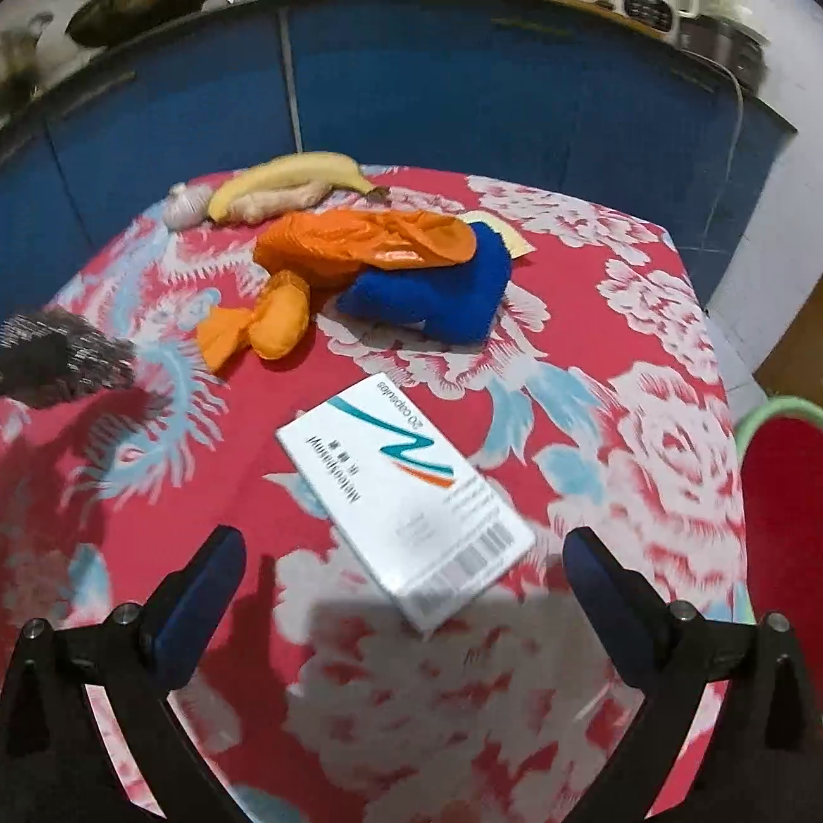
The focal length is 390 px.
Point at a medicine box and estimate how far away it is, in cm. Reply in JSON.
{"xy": [408, 506], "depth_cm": 12.5}
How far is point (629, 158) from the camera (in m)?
0.55
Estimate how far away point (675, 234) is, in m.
0.74
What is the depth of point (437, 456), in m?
0.14
